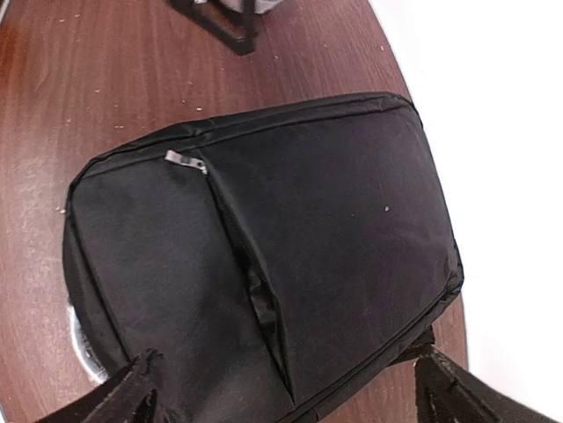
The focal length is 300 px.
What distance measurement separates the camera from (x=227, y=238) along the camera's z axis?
218 mm

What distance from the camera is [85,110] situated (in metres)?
0.269

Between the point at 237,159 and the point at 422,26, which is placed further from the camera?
the point at 422,26

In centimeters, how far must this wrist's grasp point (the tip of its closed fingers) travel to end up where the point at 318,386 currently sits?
19.3

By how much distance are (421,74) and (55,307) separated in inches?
27.30

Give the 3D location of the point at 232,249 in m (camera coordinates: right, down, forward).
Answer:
(-0.040, 0.030, 0.220)

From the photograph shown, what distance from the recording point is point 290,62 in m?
0.407

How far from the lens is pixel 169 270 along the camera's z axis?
19.7 centimetres

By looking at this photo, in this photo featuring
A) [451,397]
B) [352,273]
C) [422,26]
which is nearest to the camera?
[451,397]

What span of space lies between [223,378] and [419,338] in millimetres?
305

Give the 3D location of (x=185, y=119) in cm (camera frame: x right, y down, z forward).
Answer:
(-11.6, -10.4, 32.0)

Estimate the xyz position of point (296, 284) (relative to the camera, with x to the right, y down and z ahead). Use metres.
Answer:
(0.008, 0.060, 0.235)

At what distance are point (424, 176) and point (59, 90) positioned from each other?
44.1 centimetres

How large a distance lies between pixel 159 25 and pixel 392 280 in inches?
16.84

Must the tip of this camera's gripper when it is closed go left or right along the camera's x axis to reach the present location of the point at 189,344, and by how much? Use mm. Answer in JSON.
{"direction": "left", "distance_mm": 73}

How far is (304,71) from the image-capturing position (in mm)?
415

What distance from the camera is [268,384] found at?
22.1 cm

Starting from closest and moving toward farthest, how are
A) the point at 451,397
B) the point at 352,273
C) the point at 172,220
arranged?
1. the point at 451,397
2. the point at 172,220
3. the point at 352,273

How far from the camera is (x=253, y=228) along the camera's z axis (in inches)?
8.83

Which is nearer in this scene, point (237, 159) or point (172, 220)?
point (172, 220)

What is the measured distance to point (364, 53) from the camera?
0.494 meters

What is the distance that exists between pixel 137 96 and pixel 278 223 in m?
0.228

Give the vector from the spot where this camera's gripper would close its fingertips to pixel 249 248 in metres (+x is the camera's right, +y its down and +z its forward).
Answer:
(-0.029, -0.026, 0.130)

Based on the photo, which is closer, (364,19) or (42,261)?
(42,261)

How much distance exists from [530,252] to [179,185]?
0.523 metres

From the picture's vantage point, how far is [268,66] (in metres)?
0.388

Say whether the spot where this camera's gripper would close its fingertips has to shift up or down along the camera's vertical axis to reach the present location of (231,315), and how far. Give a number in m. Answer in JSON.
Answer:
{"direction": "down", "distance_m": 0.028}
